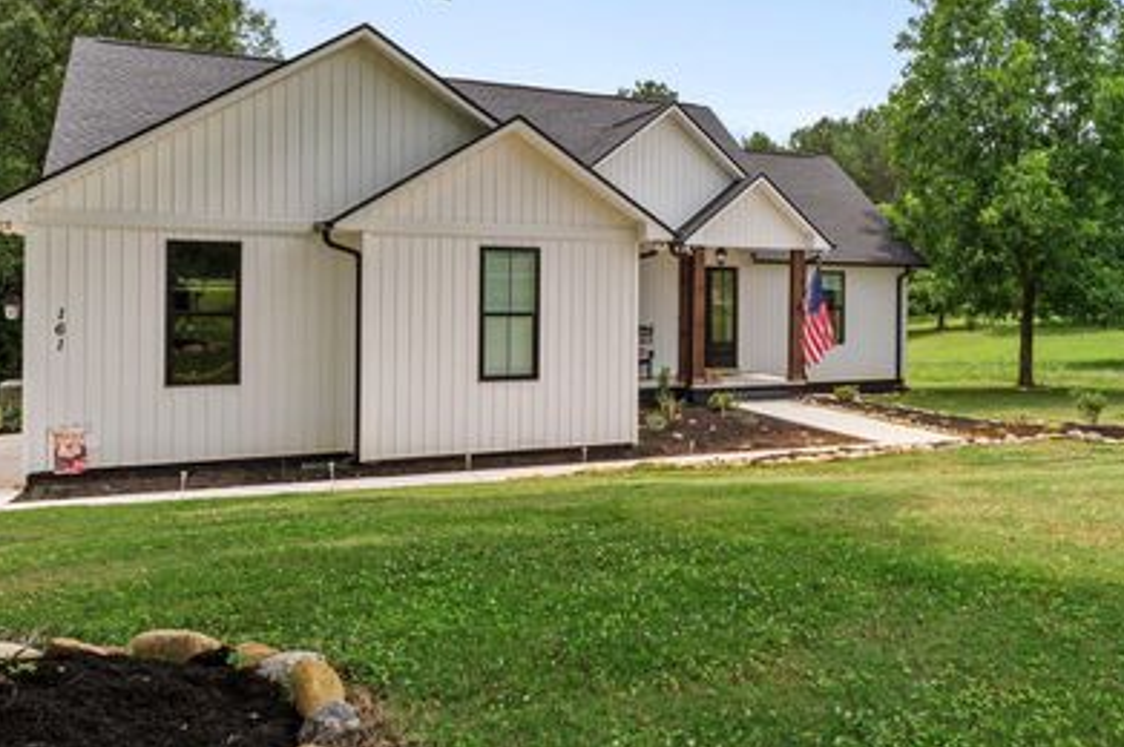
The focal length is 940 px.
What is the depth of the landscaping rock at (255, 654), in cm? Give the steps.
Opposite edges: (232, 651), (278, 651)
Actual size ≈ 20.4 cm
Size in the image = 278 − 232 = 46 px
Distance = focal length × actual size ÷ size in the image = 940 × 20.4 ÷ 46 = 416.9 cm
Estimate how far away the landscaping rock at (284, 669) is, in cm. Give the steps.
Opposite edges: (256, 670), (321, 655)
Actual size ≈ 28.3 cm
Size in the image = √((321 − 256)² + (670 − 655)²) = 67 px
Distance = focal length × actual size ÷ size in the image = 940 × 28.3 ÷ 67 = 397.0 cm
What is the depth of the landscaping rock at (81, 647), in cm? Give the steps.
Opposite edges: (45, 643), (126, 650)
Actual size ≈ 35.8 cm
Size in the image = √((126 − 45)² + (650 − 643)²) = 81 px
Distance = focal length × actual size ÷ size in the image = 940 × 35.8 ÷ 81 = 415.5 cm
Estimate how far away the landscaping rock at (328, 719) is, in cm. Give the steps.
Opposite edges: (300, 733), (361, 714)
Actual size ≈ 23.6 cm
Size in the image = √((361 − 300)² + (733 − 714)²) = 64 px
Distance = focal length × actual size ÷ size in the image = 940 × 23.6 ÷ 64 = 346.6 cm
